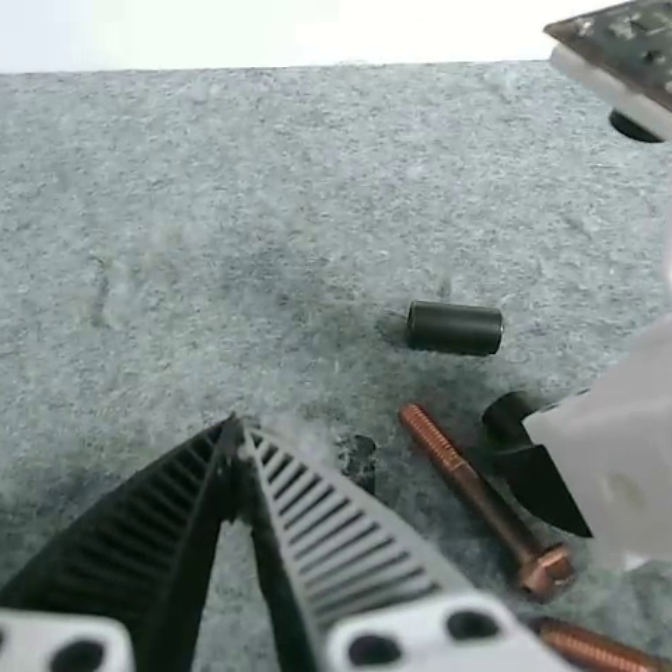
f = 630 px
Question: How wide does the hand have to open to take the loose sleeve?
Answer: 0.7 inches.

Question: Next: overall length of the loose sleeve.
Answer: 1.4 inches.

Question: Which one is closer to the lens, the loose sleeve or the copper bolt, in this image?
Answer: The copper bolt.

